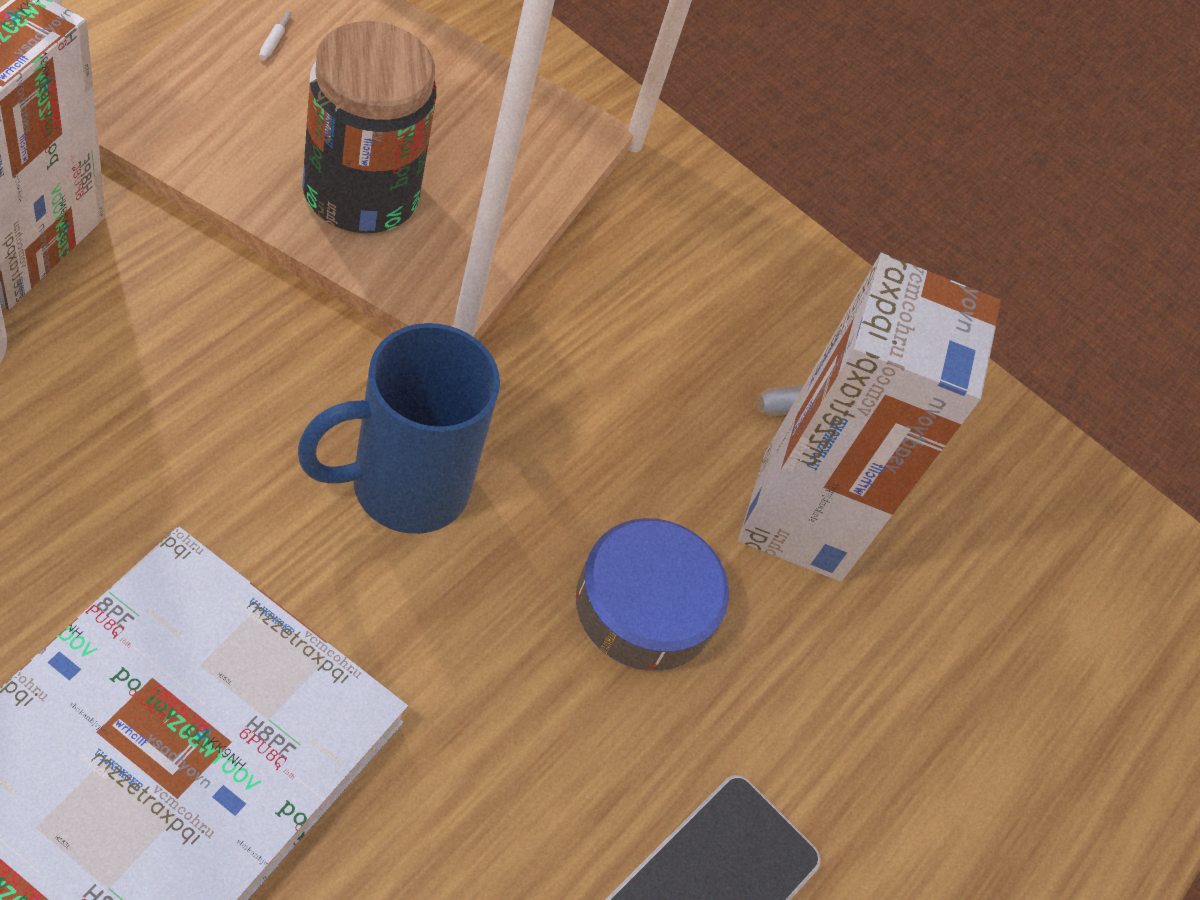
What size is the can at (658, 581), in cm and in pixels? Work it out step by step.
Real size ≈ 8.8 cm
Endpoints: (618, 661), (685, 528)
Size in the image = √((685 − 618)² + (661 − 528)²) = 149 px
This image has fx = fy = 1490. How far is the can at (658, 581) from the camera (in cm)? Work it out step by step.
Distance from the camera = focal length × real size ÷ size in the image = 1490 × 8.8 ÷ 149 = 88.0 cm
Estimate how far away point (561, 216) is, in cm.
100.3
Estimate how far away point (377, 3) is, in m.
1.074
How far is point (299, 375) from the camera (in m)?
0.911
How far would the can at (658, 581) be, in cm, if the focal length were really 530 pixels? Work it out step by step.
Distance from the camera = focal length × real size ÷ size in the image = 530 × 8.8 ÷ 149 = 31.3 cm
